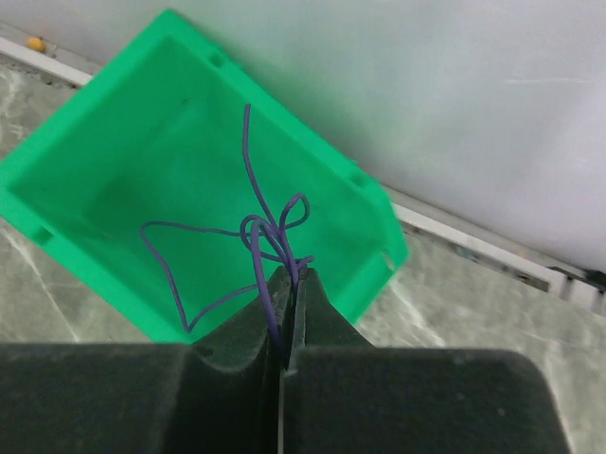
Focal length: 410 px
| 3D dist the spot at pixel (439,320) to the spot at pixel (472,166) | 4.2 inches |
| Euclidean the spot at pixel (8,262)–the spot at pixel (584,39) | 11.8 inches |
| deeper object, the spot at pixel (472,166) vs the spot at pixel (102,118) | The spot at pixel (472,166) |
| measured depth of the spot at pixel (584,39) | 5.0 inches |
| the spot at pixel (238,123) depth value | 9.2 inches |
